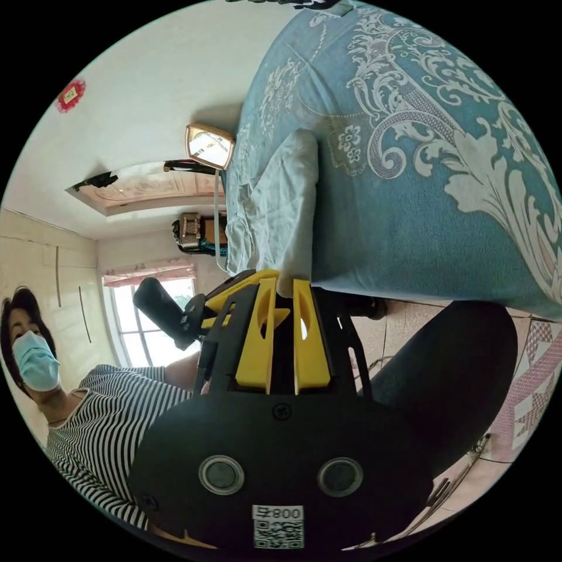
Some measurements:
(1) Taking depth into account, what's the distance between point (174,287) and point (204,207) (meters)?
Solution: 1.83
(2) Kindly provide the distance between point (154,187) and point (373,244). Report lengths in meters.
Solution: 2.34
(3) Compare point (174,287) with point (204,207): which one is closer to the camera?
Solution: point (204,207)
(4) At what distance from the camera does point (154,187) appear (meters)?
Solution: 1.38
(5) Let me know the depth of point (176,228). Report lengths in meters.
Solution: 2.18
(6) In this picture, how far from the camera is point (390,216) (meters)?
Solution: 0.13
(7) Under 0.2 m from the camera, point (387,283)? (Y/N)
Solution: Y
